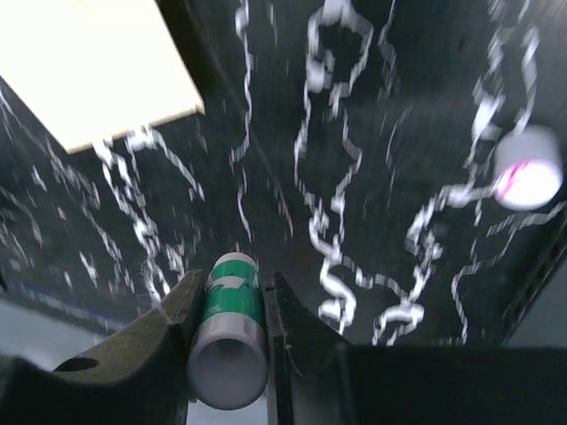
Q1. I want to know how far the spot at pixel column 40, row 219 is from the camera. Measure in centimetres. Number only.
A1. 34.5

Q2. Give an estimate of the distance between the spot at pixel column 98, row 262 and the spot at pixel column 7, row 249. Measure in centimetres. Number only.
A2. 12.1

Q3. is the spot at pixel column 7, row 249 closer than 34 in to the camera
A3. yes

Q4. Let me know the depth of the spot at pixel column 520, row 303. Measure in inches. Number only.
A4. 8.4

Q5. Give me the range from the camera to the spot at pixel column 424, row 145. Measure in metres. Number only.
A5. 0.187

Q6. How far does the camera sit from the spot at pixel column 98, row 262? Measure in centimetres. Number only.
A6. 36.5

